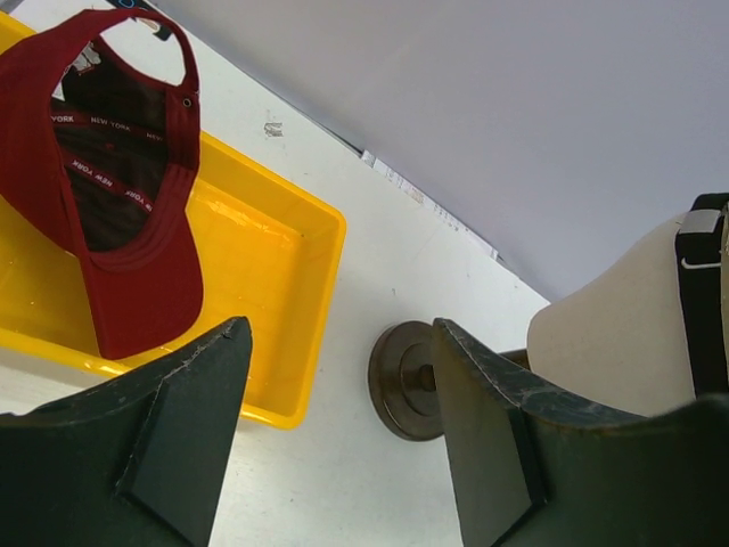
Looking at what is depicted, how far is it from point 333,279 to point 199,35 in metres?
0.358

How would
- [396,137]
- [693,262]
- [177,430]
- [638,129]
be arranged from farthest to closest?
1. [396,137]
2. [638,129]
3. [693,262]
4. [177,430]

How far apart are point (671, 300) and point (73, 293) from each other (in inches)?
18.41

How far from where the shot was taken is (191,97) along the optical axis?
40.2 centimetres

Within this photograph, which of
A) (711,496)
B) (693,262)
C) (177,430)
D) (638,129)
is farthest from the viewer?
(638,129)

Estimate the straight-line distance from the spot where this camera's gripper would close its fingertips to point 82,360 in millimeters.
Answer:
268

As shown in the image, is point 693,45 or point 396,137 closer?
point 693,45

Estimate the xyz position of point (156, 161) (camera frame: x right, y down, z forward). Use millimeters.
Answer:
(-204, -119, 456)

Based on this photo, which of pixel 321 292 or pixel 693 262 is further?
pixel 321 292

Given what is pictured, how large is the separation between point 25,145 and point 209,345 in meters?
0.276

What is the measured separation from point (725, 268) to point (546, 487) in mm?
288

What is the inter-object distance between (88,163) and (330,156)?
30.6cm

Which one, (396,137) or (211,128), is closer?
(211,128)

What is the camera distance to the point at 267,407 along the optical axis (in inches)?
17.65

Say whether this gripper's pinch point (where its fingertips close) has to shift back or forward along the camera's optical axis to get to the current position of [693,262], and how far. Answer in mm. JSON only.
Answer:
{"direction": "forward", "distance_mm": 134}

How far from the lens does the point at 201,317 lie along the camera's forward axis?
448 millimetres

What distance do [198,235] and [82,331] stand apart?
145mm

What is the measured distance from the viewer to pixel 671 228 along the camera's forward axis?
30.9 centimetres

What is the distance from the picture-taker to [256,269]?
1.647ft

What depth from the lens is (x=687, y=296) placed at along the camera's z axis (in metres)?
0.285

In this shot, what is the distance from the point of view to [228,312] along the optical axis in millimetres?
468

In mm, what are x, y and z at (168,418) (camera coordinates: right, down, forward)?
(-37, 28, 88)

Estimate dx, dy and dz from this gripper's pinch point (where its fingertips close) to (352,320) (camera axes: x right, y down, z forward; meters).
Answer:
(0.001, 0.037, 0.416)

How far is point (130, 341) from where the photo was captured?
38.1cm

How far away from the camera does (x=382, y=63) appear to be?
1.819 feet

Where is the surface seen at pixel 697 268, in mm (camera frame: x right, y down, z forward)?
(217, -6, 281)

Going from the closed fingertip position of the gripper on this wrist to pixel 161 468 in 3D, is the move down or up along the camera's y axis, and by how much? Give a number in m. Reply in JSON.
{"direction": "down", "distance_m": 0.020}
